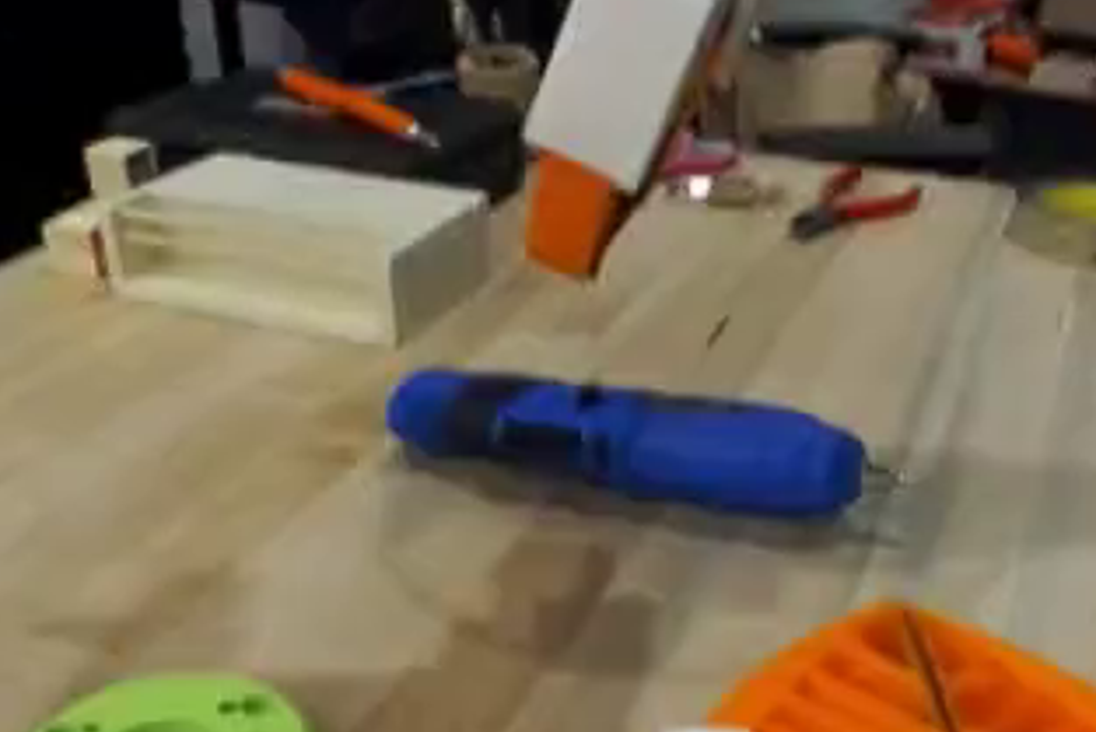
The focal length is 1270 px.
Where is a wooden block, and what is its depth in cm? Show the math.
Pixel: (302, 246)
Opposite edges: (111, 219), (485, 276)
Size in pixels = √((485 − 111)² + (276 − 219)²) = 378 px
Physical size ≈ 21.1 cm
Distance = focal length × physical size / size in pixels = 1270 × 21.1 / 378 = 70.9 cm
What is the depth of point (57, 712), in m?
0.424
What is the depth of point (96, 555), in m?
0.503
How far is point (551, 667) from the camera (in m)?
0.449
